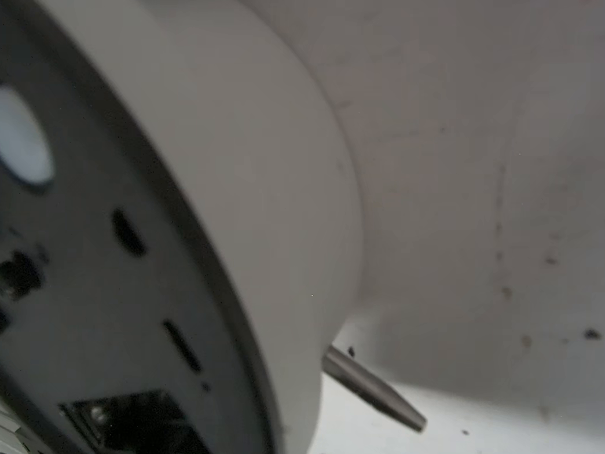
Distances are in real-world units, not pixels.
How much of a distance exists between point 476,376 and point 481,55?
2.62 inches

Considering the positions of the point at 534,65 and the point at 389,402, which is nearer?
the point at 534,65

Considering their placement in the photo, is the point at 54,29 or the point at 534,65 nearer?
the point at 54,29

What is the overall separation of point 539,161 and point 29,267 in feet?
0.293

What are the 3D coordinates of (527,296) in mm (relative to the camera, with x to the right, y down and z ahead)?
(46, 14, 80)

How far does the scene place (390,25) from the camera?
7.4 cm

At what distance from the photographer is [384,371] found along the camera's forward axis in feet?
0.350

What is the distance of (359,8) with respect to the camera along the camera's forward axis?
7.5cm

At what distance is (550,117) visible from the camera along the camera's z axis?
6.7 cm

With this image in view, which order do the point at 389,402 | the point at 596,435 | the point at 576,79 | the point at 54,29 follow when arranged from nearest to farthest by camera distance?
1. the point at 54,29
2. the point at 576,79
3. the point at 596,435
4. the point at 389,402

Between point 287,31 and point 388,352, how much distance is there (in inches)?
3.01

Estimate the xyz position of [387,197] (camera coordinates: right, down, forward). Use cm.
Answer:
(1.9, -0.6, 8.7)

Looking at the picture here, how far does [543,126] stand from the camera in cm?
6.8

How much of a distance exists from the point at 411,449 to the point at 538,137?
0.088 metres

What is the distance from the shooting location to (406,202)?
8.5 centimetres

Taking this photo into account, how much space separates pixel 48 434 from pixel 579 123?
0.141 m

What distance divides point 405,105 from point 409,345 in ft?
0.181

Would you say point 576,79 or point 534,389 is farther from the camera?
point 534,389

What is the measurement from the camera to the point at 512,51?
2.61 inches

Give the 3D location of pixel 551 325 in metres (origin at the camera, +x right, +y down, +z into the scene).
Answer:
(0.051, 0.019, 0.080)

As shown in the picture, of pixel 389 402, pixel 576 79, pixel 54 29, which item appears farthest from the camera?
pixel 389 402

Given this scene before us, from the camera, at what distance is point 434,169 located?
79 mm

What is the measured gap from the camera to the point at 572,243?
0.238 ft
